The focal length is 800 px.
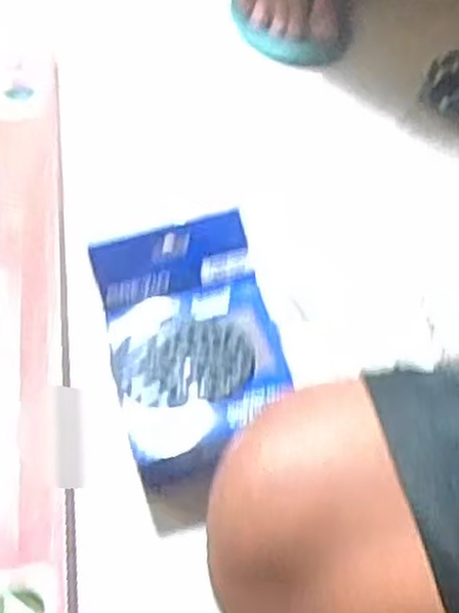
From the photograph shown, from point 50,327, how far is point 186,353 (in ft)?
0.380

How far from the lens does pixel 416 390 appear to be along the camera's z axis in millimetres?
370

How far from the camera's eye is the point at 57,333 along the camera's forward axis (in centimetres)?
56.0

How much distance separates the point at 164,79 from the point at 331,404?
646 mm

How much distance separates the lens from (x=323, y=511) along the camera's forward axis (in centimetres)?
33.5

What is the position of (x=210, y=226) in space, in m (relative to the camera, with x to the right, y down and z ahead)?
(-0.012, -0.052, 0.523)

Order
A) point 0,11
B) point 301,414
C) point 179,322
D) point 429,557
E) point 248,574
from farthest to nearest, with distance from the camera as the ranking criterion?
1. point 0,11
2. point 179,322
3. point 301,414
4. point 248,574
5. point 429,557

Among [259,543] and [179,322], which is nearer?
[259,543]

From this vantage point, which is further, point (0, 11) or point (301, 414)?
point (0, 11)

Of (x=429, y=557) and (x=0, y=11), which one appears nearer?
(x=429, y=557)

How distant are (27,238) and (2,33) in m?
0.408

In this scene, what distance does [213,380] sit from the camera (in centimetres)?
48.7

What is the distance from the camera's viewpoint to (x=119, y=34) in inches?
36.53

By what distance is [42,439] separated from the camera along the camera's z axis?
0.527 m

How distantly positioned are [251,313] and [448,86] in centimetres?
30.9

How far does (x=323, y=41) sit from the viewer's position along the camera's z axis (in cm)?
73.7

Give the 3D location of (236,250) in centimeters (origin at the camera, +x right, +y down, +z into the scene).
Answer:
(0.5, -3.6, 52.8)

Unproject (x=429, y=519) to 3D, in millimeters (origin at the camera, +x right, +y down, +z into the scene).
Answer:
(83, 88, 321)

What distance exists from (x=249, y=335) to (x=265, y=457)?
151 mm

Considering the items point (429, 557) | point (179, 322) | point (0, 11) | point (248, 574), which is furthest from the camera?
point (0, 11)

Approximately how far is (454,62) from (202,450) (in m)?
0.425

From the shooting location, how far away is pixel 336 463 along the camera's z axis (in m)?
0.338

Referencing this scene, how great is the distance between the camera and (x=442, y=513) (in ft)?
1.054
